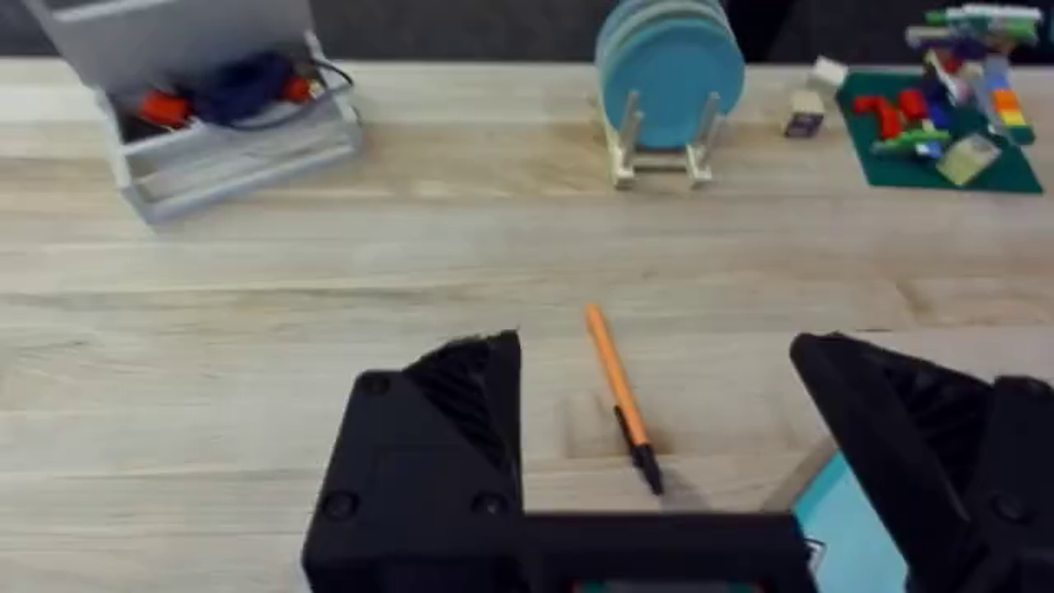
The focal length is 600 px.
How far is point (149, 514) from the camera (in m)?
0.367
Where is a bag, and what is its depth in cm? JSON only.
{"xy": [832, 514], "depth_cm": 34.0}
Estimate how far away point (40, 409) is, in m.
0.396
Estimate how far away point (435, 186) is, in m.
0.514
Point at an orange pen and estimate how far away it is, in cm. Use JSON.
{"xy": [621, 396], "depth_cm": 41.4}
